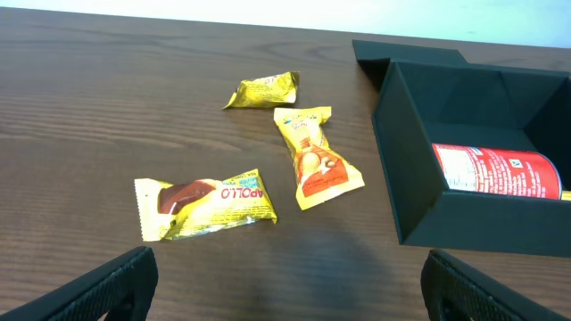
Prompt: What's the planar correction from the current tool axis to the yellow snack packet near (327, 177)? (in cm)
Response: 3.9 cm to the right / 6.3 cm down

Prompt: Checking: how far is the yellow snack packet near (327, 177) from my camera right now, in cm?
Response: ~27.4 cm

